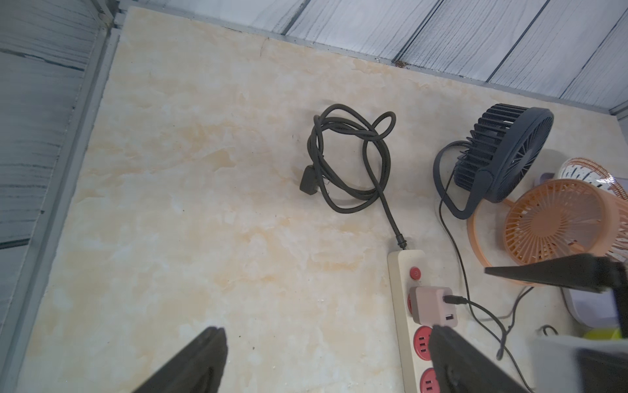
To reach the orange fan at 560,224, which way would the pink USB adapter need to slide across the image, right or left?
[A] right [B] left
Answer: A
Given the fingertips' 10 centimeters straight-line range, does the dark blue desk fan at 506,153 lie in range?
[A] Yes [B] No
Answer: B
in the photo, does the pink USB adapter have to go down or up to get to the orange fan at 560,224?
[A] down [B] up
Answer: B
